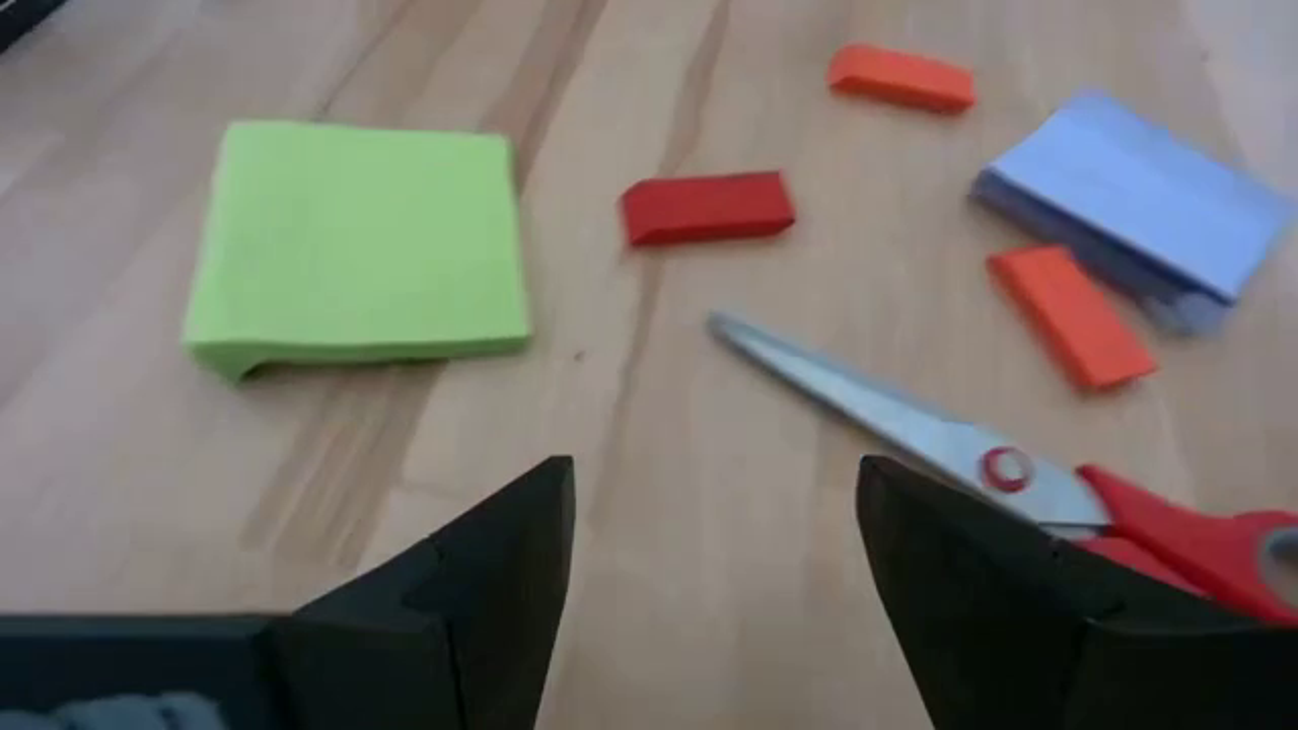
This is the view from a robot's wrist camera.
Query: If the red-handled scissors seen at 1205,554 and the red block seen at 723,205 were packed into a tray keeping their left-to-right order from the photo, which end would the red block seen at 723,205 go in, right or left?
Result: Left.
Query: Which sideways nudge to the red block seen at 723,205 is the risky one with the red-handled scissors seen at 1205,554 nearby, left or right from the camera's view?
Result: Right.
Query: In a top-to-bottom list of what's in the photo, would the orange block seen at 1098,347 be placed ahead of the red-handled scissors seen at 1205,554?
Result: Yes.
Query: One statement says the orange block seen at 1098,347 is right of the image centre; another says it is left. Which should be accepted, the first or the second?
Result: The first.
